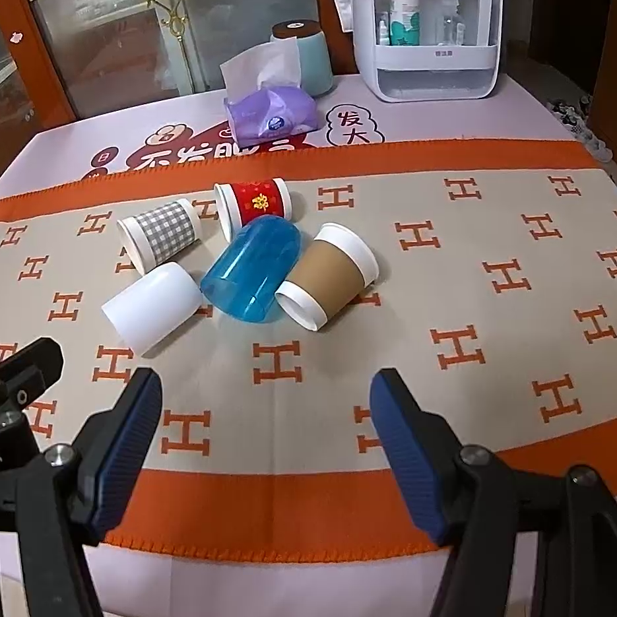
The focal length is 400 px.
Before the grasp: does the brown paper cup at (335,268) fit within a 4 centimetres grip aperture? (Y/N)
N
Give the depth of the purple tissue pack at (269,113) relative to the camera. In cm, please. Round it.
59 centimetres
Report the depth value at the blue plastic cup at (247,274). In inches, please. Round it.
15 inches
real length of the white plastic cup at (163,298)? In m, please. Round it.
0.09 metres
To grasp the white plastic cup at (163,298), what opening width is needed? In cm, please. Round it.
6 centimetres
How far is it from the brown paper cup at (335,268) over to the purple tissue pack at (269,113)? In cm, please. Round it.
33 centimetres
